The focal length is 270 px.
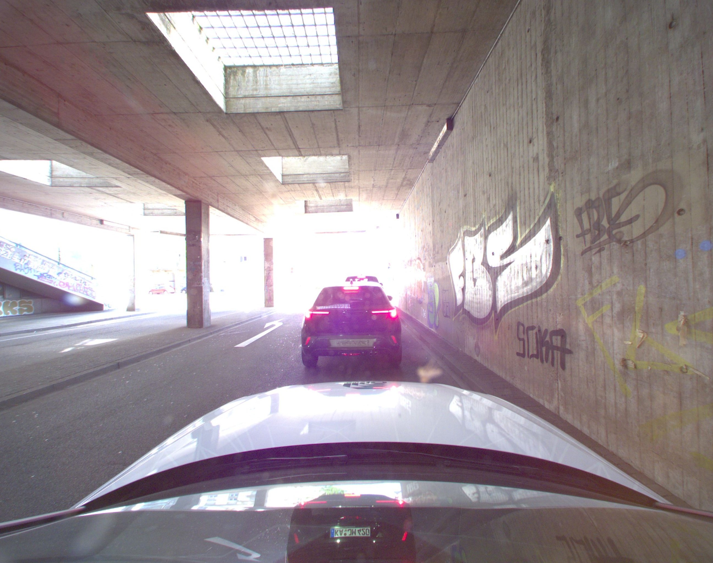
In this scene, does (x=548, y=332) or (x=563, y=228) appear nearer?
(x=563, y=228)

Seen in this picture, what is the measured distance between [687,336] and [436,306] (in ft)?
18.3

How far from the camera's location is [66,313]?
46.4 feet

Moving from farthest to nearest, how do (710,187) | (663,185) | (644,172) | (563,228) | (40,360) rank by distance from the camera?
(40,360), (563,228), (644,172), (663,185), (710,187)

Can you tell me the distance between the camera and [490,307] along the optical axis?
420cm

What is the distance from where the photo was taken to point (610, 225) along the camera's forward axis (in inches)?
86.4

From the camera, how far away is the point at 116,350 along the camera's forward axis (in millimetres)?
5696

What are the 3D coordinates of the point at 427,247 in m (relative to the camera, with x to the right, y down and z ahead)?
(1.98, -0.97, 8.06)

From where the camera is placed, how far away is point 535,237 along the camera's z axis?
3.08m

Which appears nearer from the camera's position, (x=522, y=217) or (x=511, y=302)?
(x=522, y=217)

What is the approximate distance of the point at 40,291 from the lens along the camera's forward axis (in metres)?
13.6

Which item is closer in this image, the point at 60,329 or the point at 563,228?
the point at 563,228

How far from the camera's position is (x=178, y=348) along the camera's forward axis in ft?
20.3

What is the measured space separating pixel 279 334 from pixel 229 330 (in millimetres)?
2056

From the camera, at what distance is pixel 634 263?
2.00 meters

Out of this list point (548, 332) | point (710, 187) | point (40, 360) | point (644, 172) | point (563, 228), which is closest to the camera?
point (710, 187)

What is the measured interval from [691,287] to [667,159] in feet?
2.77

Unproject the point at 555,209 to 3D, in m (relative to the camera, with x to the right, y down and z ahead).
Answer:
(2.02, -0.72, 2.78)

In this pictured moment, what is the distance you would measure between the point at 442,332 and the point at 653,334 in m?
4.92

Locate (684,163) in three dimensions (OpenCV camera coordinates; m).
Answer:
(2.02, -0.72, 1.67)

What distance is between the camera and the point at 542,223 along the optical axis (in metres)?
2.97

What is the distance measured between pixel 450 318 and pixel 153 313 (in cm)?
1719

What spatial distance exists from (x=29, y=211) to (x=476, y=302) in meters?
16.8
